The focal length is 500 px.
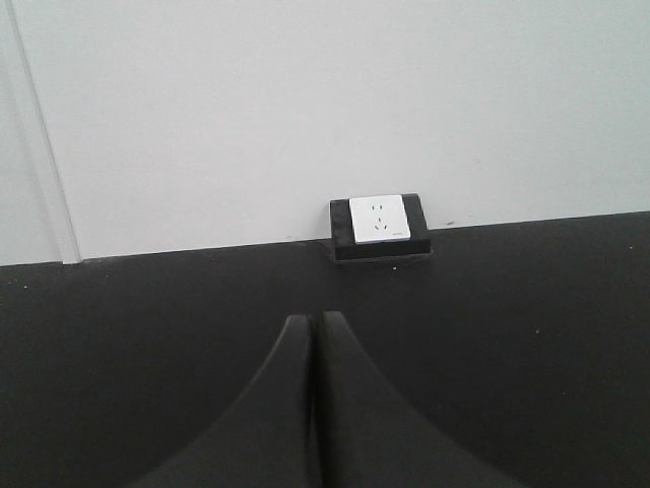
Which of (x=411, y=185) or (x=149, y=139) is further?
(x=411, y=185)

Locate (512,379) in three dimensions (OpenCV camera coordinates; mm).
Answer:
(193, 155, 490)

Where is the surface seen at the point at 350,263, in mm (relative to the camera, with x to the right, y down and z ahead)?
(56, 64, 747)

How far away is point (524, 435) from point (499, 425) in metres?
0.02

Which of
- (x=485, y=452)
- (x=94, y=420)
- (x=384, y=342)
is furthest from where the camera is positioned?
(x=384, y=342)

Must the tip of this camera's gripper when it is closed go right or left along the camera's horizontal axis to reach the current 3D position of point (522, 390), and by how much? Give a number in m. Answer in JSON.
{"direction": "right", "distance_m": 0.196}

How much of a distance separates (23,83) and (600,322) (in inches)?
32.05

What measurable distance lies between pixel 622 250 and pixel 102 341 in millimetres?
718

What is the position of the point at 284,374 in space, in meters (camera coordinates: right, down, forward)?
(-0.005, 0.027, 0.087)

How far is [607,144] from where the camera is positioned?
807 millimetres

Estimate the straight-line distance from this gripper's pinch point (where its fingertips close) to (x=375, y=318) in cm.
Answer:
49.9

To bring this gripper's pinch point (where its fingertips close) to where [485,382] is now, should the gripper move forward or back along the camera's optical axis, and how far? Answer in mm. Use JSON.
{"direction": "forward", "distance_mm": 367}

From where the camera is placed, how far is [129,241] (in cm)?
83.0

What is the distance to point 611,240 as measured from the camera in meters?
0.76

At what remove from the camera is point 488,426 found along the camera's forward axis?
0.44 meters

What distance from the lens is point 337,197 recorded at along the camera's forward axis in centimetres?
82.3

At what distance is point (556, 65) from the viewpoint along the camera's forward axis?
2.469 feet

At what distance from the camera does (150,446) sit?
1.450 ft

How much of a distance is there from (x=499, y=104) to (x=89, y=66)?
0.61 metres

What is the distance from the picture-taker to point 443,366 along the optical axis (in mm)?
514

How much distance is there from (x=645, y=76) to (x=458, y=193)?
324mm

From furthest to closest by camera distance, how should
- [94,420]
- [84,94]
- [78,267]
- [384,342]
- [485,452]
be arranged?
[78,267]
[84,94]
[384,342]
[94,420]
[485,452]

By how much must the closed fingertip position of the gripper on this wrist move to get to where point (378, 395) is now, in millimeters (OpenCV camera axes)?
(10, -2, -40)

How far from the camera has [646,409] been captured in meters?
0.44

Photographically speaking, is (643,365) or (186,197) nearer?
(643,365)

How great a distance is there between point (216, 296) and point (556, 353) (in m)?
0.42

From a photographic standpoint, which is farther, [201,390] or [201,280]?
[201,280]
